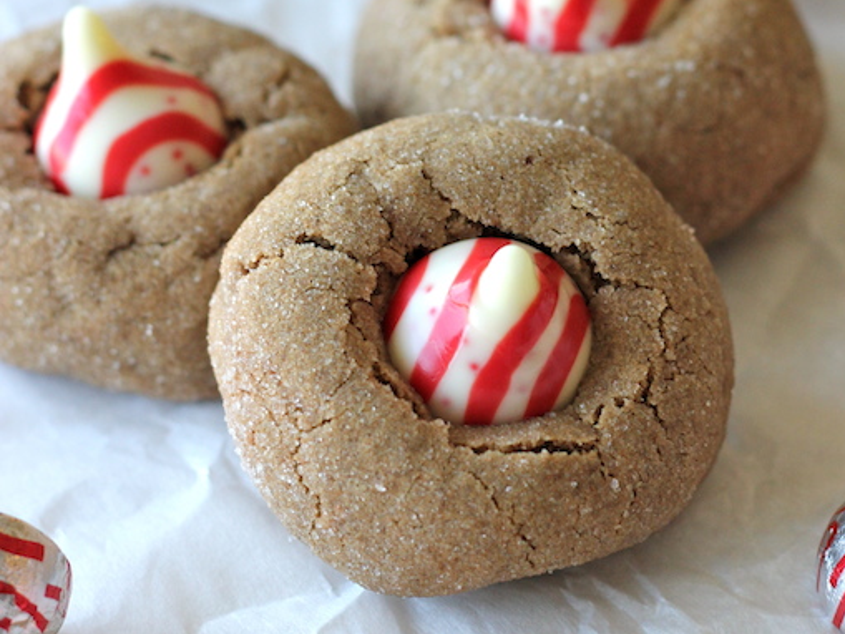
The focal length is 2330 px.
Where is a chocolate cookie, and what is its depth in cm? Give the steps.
Location: (384, 427)
Edges: (210, 332), (727, 382)
Size in pixels = sqrt((727 - 210)^2 + (382 - 332)^2) = 519 px
Actual size: about 5.1 cm
Distance = focal length * actual size / size in pixels = 2330 * 5.1 / 519 = 22.9 cm
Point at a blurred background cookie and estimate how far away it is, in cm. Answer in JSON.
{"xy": [626, 85], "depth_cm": 25.9}
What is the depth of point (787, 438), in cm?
25.0
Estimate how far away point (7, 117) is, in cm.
25.8
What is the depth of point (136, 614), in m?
0.233
